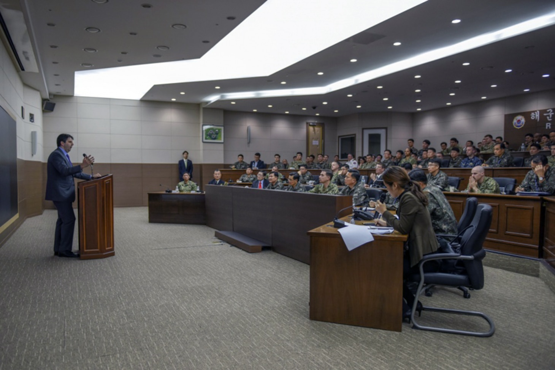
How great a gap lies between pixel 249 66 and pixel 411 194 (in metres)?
7.75

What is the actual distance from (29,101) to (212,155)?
19.5ft

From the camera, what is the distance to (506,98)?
39.9ft

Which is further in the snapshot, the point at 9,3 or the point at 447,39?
the point at 447,39

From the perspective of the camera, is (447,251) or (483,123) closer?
(447,251)

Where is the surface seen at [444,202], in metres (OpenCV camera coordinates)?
(1.57, 0.16, 3.46)

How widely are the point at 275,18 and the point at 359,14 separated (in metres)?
2.02

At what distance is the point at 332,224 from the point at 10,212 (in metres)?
6.07

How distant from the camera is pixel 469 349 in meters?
2.60

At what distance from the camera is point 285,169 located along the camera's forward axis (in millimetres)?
12820

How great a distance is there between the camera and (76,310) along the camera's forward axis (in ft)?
10.8

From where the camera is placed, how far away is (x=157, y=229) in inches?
308

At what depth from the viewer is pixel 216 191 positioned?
7730 mm

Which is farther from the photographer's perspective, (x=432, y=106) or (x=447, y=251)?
(x=432, y=106)

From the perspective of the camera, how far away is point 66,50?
24.6 ft

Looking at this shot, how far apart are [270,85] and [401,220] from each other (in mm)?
8735

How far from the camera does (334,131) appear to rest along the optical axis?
1680cm

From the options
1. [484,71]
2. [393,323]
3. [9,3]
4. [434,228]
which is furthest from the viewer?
[484,71]

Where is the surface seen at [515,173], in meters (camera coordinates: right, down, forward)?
(5.07, -0.24, 7.89)

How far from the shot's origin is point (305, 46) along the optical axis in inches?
321

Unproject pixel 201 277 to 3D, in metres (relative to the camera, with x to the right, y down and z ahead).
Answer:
(-0.89, 1.08, 4.29)

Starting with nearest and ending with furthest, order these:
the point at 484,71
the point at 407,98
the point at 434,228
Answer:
the point at 434,228 < the point at 484,71 < the point at 407,98

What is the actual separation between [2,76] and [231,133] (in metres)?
9.03
